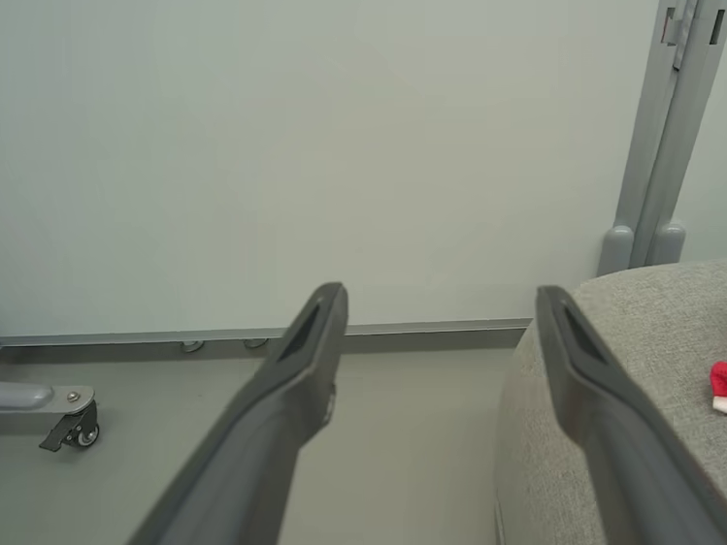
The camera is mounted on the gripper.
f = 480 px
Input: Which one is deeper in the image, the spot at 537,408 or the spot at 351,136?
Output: spot at 351,136
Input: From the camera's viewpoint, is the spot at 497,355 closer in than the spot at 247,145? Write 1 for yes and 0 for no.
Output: 0
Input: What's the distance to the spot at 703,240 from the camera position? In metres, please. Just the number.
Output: 0.597
